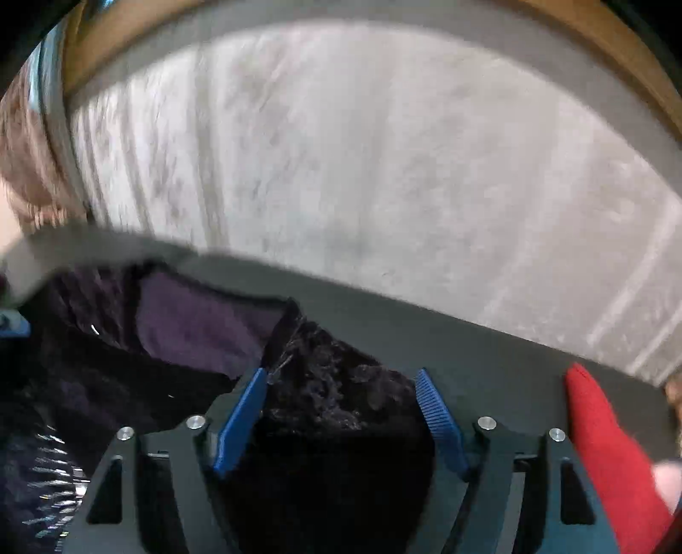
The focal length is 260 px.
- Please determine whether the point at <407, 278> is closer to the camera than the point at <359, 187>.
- no
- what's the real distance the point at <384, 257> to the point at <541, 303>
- around 20.2cm
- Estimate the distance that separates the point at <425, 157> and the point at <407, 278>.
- around 13.4cm
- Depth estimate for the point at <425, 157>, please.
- around 19.8cm
